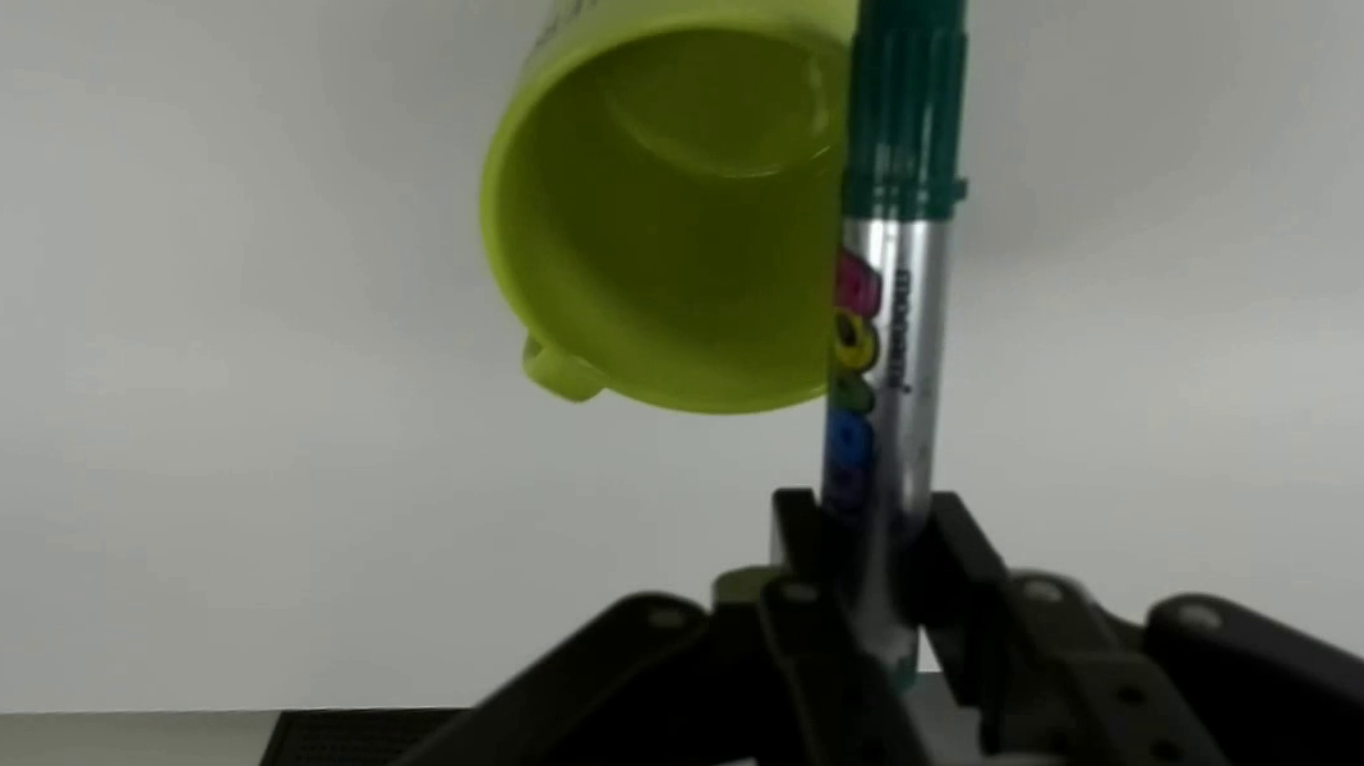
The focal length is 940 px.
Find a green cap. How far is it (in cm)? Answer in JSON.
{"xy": [906, 185], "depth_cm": 13.3}
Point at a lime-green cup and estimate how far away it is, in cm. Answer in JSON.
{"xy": [662, 172], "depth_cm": 25.5}
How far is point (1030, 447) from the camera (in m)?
0.349
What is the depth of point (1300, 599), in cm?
40.9
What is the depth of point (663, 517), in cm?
39.4
